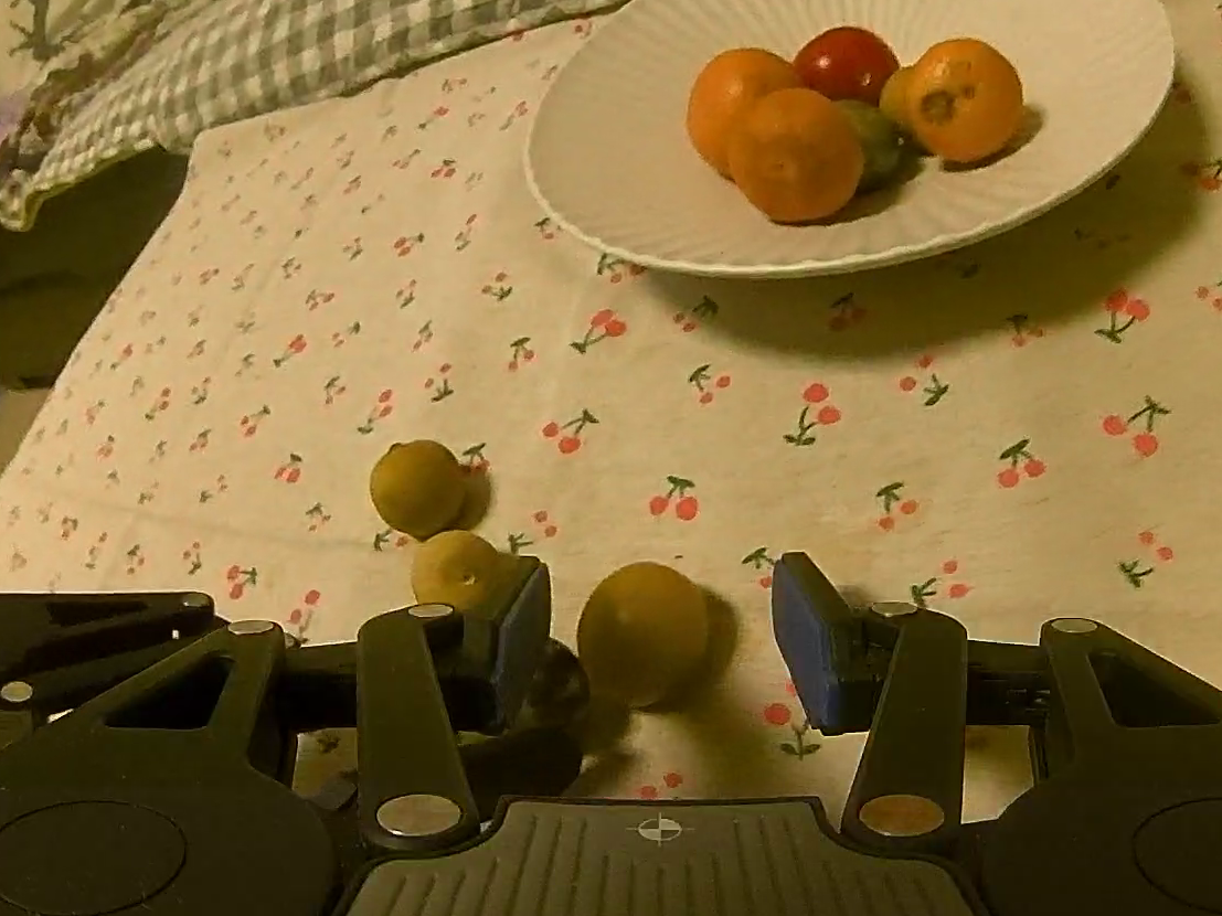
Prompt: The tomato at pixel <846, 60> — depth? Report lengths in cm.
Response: 24.7 cm

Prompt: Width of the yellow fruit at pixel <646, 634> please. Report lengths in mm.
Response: 30 mm

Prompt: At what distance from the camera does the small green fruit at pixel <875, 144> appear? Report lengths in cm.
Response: 22.8 cm

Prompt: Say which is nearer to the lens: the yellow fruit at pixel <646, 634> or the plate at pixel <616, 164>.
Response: The yellow fruit

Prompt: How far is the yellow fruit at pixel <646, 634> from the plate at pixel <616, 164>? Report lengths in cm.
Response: 15.7 cm

